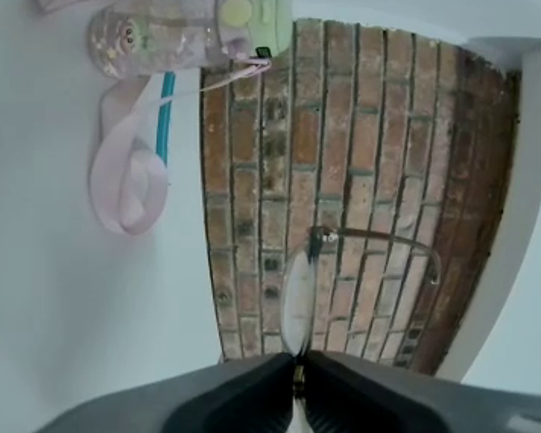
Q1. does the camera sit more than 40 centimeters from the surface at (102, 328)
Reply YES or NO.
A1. NO

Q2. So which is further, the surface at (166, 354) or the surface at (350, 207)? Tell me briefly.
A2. The surface at (350, 207).

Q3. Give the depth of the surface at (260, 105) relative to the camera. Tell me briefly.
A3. 43.4 centimeters or so.

